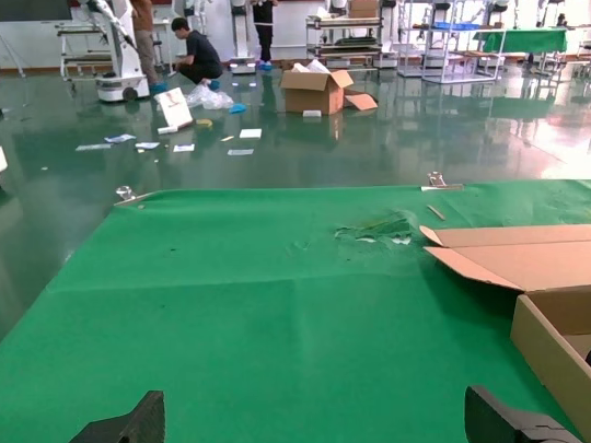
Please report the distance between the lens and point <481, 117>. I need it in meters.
I'd say 3.857 m.
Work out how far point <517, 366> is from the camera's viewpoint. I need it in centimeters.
Point <517, 366> sits about 39.8 cm away.
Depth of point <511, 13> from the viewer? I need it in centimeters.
Its depth is about 477.2 cm.
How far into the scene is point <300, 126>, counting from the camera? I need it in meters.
The depth is 3.819 m.
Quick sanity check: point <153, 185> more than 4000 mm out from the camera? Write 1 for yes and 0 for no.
0
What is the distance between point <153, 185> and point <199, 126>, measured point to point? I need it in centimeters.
That's roughly 123.8 cm.
